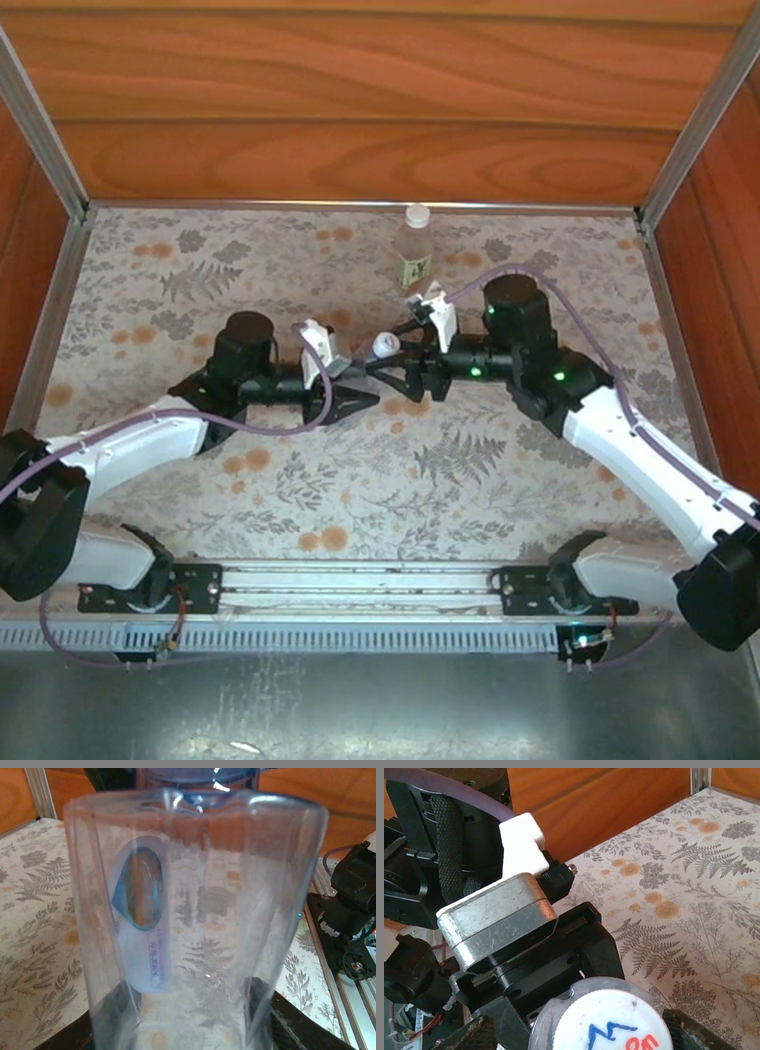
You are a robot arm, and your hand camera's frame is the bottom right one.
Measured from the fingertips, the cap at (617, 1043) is 2.9 cm away.
